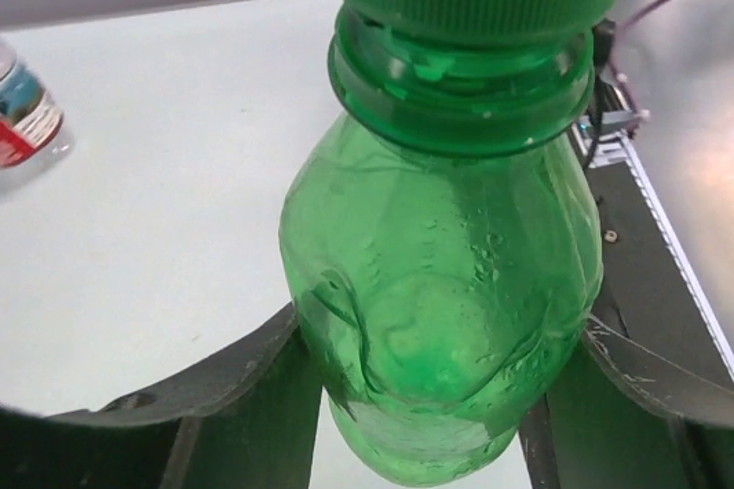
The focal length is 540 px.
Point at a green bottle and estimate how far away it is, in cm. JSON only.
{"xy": [441, 244], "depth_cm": 8.2}
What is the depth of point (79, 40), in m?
0.550
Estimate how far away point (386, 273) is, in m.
0.085
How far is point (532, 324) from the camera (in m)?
0.091
